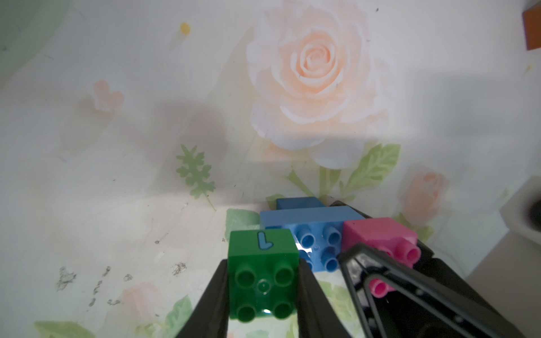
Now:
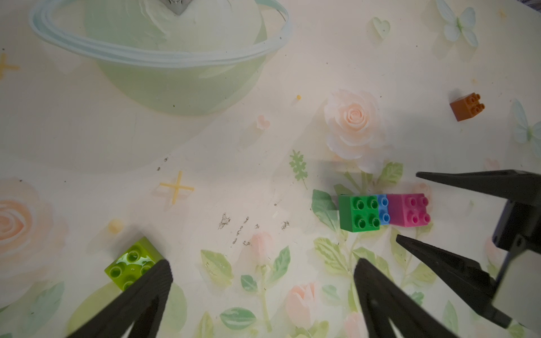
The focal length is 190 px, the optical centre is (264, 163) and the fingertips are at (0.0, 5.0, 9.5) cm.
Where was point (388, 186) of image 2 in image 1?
[367, 186]
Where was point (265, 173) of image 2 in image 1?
[129, 192]
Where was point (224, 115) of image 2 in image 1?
[14, 89]
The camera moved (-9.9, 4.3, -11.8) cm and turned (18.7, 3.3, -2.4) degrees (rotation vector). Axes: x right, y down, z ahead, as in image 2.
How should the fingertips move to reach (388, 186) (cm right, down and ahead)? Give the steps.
In image 1: (367, 186)
Lens distortion: small
Without the rotation = (367, 186) rotated by (-18.7, -3.3, 2.4) degrees = (360, 257)
Parallax in y = 257 - 186 = 71 px
Pixels from centre = 257 - 163 = 94 px
Depth = (focal length * move down - pixels from centre * move ahead) / parallax = (190 * 4.3 - 94 * (-11.8)) / 71 = (817 - (-1109.2)) / 71 = 1926.2 / 71 = 27.1 cm
Right of the camera ≈ 17.7 cm
Down from the camera ≈ 3.1 cm
From the fingertips = (right, down, depth) - fingertips = (17.7, 3.1, 27.1) - (0.0, 5.0, 9.5) = (17.7, -1.9, 17.6) cm
If I closed now, would that point be between the fingertips? no
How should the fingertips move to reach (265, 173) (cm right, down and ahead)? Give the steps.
In image 1: (129, 192)
Lens distortion: small
Without the rotation = (129, 192) rotated by (-18.7, -3.3, 2.4) degrees = (93, 257)
Parallax in x = 93 - 265 = -172 px
Pixels from centre = 93 - 264 = -171 px
Depth = (focal length * move right - pixels from centre * move ahead) / parallax = (190 * (-9.9) - (-171) * (-11.8)) / (-172) = (-1881 - 2017.8) / (-172) = -3898.8 / (-172) = 22.7 cm
Right of the camera ≈ 0.0 cm
Down from the camera ≈ 1.1 cm
From the fingertips = (right, down, depth) - fingertips = (0.0, 1.1, 22.7) - (0.0, 5.0, 9.5) = (0.0, -3.9, 13.2) cm
If I closed now, would that point be between the fingertips? no
